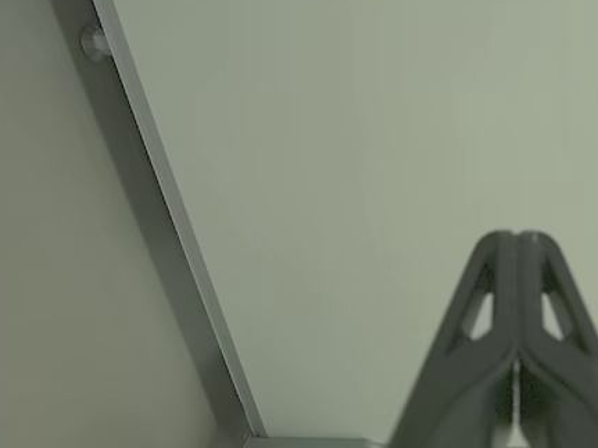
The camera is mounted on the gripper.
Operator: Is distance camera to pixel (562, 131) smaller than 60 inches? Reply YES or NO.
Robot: YES
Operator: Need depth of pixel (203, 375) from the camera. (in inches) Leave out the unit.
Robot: 39.5
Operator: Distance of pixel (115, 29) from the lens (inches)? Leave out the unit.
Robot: 28.1
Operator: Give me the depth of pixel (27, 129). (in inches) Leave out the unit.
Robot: 28.4
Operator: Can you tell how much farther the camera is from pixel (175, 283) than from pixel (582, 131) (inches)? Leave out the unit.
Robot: 13.7
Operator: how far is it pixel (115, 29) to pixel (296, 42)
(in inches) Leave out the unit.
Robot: 7.0
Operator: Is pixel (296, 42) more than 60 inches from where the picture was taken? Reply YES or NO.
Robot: NO
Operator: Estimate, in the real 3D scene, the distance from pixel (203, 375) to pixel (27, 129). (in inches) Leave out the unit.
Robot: 16.8
